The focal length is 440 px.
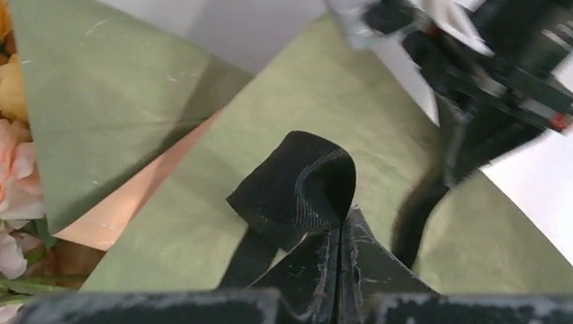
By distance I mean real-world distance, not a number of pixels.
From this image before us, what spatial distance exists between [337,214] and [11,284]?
22.2 centimetres

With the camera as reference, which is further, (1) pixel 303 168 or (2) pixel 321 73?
(2) pixel 321 73

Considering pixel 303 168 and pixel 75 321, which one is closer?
pixel 75 321

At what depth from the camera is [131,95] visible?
271 mm

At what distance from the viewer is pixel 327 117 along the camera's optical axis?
0.278 m

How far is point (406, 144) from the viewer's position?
302 mm

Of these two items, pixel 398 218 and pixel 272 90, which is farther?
pixel 398 218

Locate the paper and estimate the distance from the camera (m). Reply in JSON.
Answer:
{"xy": [340, 106], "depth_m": 0.278}

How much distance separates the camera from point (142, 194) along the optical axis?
0.845ft

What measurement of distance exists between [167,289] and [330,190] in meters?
0.159

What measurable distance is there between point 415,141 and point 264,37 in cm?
13.7

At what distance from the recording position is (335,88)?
0.896 ft

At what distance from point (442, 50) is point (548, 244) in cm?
18.6

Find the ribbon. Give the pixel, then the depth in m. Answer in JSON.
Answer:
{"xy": [304, 184], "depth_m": 0.120}

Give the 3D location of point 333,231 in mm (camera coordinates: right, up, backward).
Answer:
(13, -18, -116)

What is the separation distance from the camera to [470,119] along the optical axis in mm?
248

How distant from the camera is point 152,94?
27.8 centimetres

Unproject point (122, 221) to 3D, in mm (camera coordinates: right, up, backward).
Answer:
(-88, -32, -255)

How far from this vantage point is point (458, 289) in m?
0.312
